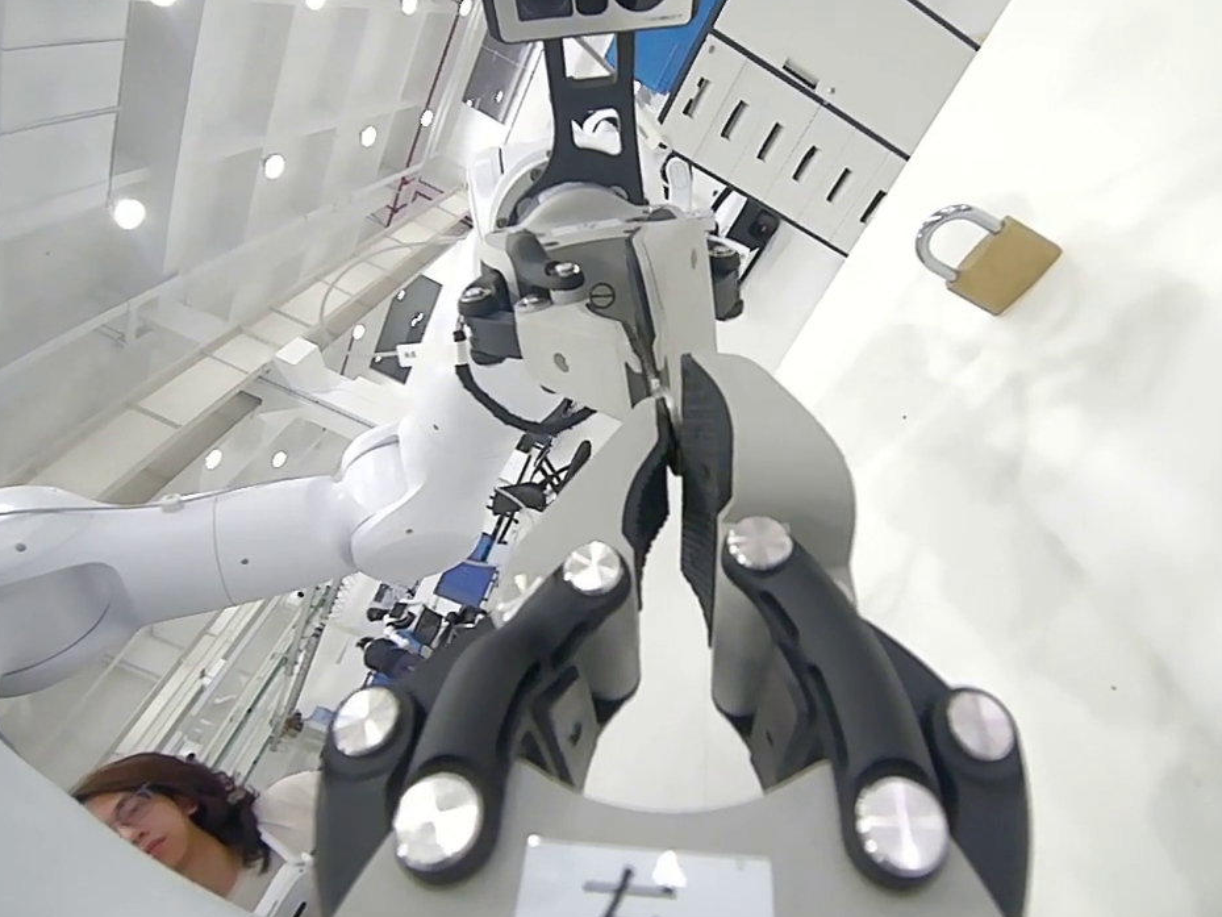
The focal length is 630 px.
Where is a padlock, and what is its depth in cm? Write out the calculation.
Position in the image: (999, 270)
Edges: (955, 293), (1005, 218)
Size in pixels = √((1005 − 955)² + (293 − 218)²) = 90 px
Actual size ≈ 4.2 cm
Depth = focal length × actual size / size in pixels = 630 × 4.2 / 90 = 29.4 cm
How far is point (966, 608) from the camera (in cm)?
26.1
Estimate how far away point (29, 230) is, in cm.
299.8
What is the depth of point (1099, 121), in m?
0.304
